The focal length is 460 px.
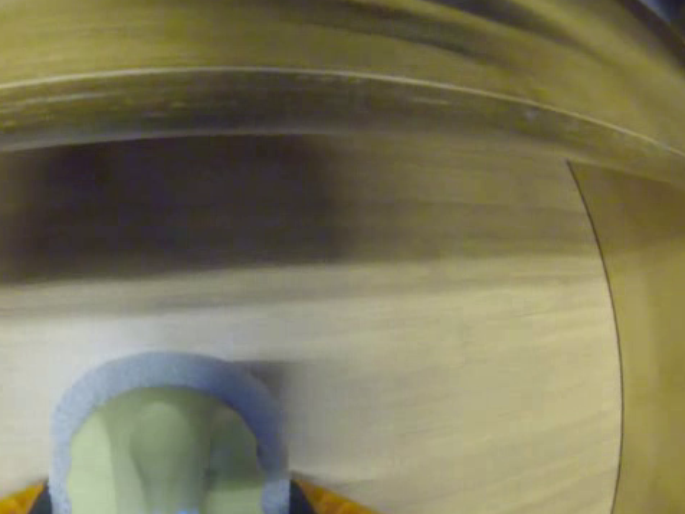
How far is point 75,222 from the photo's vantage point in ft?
0.457

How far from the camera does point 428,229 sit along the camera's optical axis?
0.626ft

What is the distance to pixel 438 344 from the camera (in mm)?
171

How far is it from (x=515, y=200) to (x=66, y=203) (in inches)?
7.99

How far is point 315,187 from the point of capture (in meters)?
0.179

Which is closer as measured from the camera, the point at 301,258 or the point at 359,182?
the point at 301,258

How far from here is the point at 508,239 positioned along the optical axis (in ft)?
0.685

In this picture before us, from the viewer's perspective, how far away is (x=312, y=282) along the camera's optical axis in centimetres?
16.2

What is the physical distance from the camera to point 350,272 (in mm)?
169

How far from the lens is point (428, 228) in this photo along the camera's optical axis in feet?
0.627

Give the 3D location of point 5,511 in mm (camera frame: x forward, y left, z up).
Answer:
(85, 89, -83)

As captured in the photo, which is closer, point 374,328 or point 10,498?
point 10,498

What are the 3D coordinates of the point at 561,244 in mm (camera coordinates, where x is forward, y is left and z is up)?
(225, -120, 12)

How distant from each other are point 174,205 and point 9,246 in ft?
0.201

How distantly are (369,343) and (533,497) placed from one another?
0.379 ft

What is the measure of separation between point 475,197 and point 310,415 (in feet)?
0.442

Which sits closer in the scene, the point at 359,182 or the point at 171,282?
the point at 171,282

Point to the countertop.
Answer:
(135, 5)
